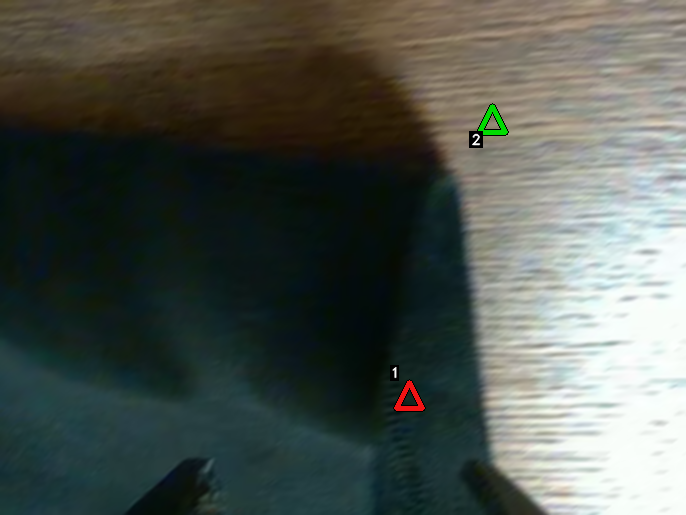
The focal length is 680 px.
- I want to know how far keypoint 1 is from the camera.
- approx. 122mm
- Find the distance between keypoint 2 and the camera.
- approx. 97mm
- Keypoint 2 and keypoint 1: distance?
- approx. 52mm
